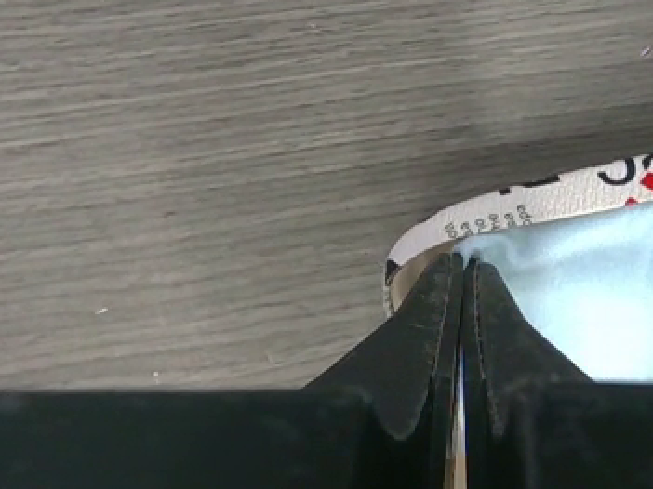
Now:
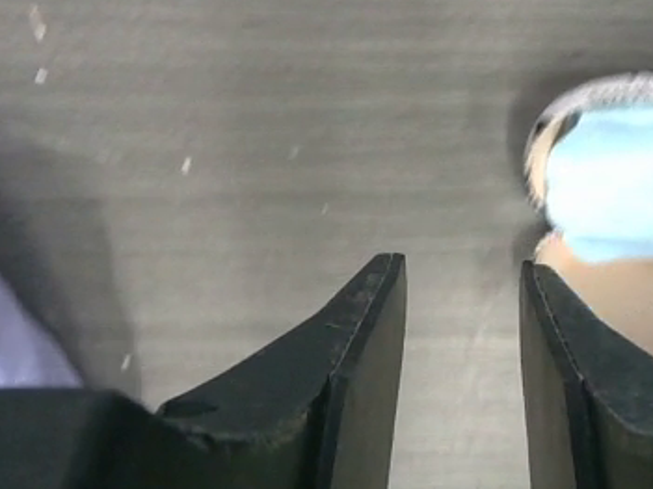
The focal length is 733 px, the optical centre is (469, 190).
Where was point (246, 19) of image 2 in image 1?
[5, 148]
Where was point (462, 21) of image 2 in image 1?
[293, 110]
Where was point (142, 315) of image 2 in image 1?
out of view
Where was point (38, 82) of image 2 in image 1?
out of view
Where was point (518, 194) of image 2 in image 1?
hidden
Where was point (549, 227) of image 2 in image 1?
hidden
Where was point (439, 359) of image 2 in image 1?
out of view
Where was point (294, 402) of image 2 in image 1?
on the gripper
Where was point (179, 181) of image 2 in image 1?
out of view
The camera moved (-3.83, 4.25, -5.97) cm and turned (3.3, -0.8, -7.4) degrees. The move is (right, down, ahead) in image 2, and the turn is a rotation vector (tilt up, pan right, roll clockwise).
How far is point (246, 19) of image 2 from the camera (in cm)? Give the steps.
Same point in image 1: (5, 148)
Lens distortion: small
Without the rotation = (5, 148) rotated by (-3.3, 0.8, 7.4) degrees = (27, 132)
Parallax in x = 27 - 246 = -219 px
Pixels from centre = 27 - 469 = -442 px
Depth = (focal length * move right - pixels from centre * move ahead) / parallax = (733 * (-3.83) - (-442) * (-5.97)) / (-219) = (-2807.39 - 2638.74) / (-219) = -5446.13 / (-219) = 24.9 cm
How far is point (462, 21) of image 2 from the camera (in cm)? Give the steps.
Same point in image 1: (293, 110)
Lens distortion: small
Without the rotation = (293, 110) rotated by (-3.3, 0.8, 7.4) degrees = (314, 131)
Parallax in x = 314 - 462 = -148 px
Pixels from centre = 314 - 469 = -155 px
Depth = (focal length * move right - pixels from centre * move ahead) / parallax = (733 * (-3.83) - (-155) * (-5.97)) / (-148) = (-2807.39 - 925.35) / (-148) = -3732.74 / (-148) = 25.2 cm
